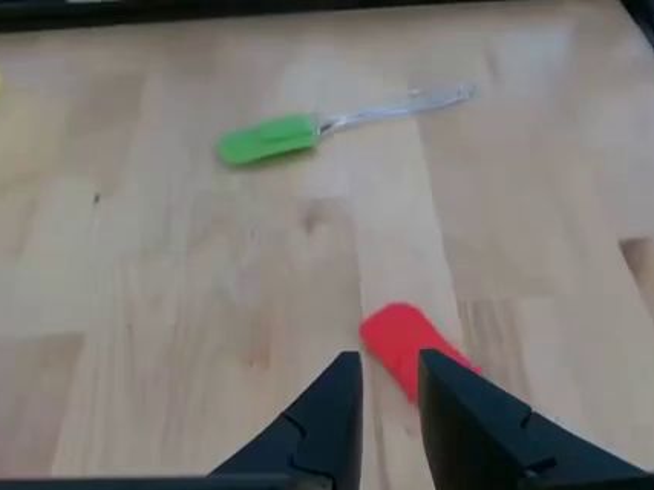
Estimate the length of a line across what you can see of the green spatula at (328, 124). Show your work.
Physical size ≈ 17.9 cm
Edge pixels: (218, 151), (474, 89)
Size in pixels = √((474 − 218)² + (151 − 89)²) = 263 px
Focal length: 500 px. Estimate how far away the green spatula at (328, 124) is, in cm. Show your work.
Depth = focal length × physical size ÷ size in pixels = 500 × 17.9 ÷ 263 = 34.0 cm
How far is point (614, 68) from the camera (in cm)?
34.9
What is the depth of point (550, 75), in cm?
34.7
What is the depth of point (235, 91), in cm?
35.0
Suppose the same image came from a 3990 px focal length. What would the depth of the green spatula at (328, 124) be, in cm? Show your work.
Depth = focal length × physical size ÷ size in pixels = 3990 × 17.9 ÷ 263 = 271.6 cm
